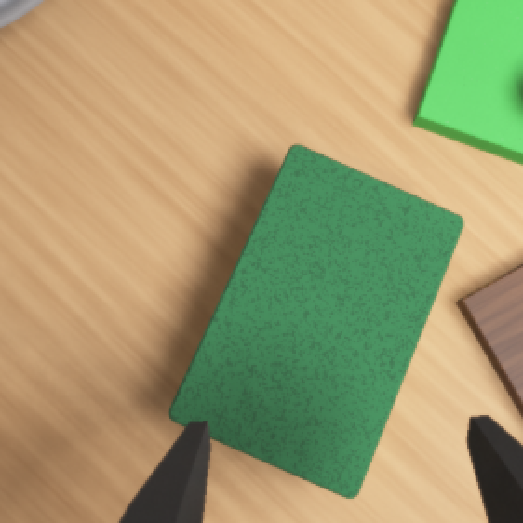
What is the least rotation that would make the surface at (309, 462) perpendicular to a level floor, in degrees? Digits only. 90
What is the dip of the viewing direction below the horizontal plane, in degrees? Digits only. 80
